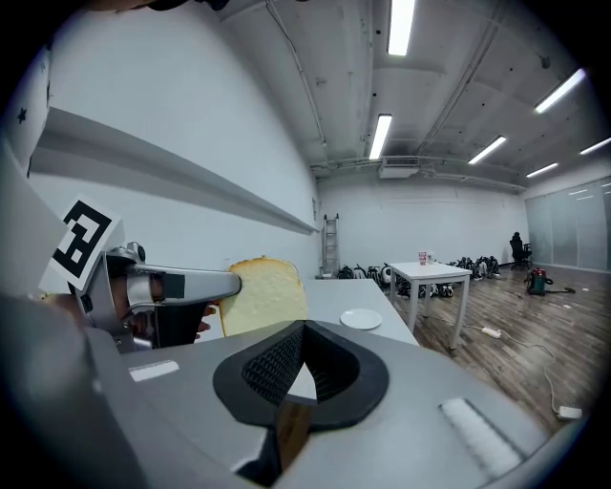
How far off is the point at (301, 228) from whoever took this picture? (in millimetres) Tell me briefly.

The point at (301, 228) has a depth from the camera of 2663mm.

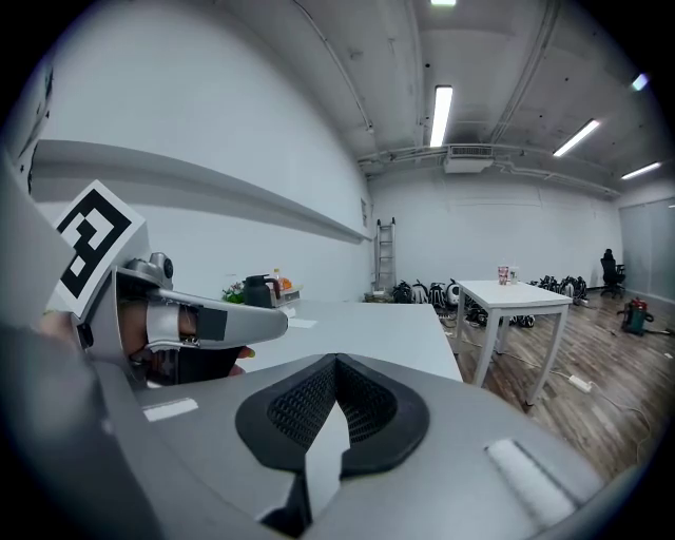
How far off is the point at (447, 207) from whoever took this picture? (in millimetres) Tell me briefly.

The point at (447, 207) has a depth from the camera of 2873mm.

